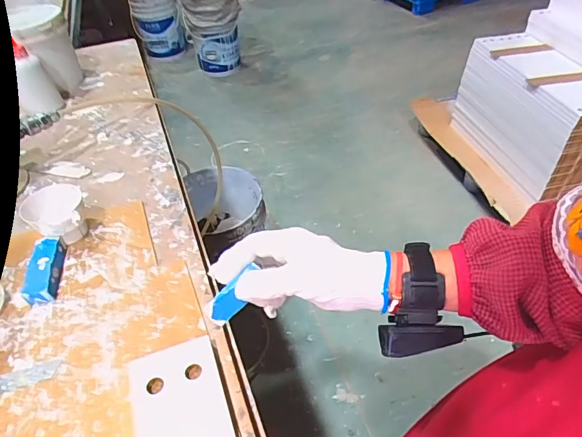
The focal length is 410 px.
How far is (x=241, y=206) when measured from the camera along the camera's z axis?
1.36 meters

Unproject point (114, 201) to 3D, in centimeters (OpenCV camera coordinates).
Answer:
(-23.3, -2.2, 53.6)

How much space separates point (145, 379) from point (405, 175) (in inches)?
62.43

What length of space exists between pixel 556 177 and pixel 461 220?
13.25 inches

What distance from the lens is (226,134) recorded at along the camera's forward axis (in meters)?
2.00

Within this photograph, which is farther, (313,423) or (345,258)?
(313,423)

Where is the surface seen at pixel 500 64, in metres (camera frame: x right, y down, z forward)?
(0.743, -0.548, 1.442)

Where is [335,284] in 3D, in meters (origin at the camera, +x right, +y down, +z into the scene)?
(0.038, 0.057, 0.349)

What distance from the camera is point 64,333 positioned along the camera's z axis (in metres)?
0.39

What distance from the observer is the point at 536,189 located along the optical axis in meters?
1.34

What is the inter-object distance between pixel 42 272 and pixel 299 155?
1.54m

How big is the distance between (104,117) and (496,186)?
1296 millimetres

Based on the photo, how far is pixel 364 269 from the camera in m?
0.35

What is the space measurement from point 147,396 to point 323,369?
91.5cm

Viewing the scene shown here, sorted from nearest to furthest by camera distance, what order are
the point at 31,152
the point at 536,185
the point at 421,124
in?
the point at 31,152, the point at 536,185, the point at 421,124

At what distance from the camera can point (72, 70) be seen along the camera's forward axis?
2.528 feet

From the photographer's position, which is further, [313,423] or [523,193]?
[523,193]

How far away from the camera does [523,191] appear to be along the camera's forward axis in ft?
4.51

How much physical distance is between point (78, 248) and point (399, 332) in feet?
1.20

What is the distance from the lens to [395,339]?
1.167 ft

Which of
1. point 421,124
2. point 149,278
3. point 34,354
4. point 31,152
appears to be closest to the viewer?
point 34,354

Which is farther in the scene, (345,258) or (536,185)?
(536,185)

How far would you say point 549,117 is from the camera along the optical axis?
129.6cm
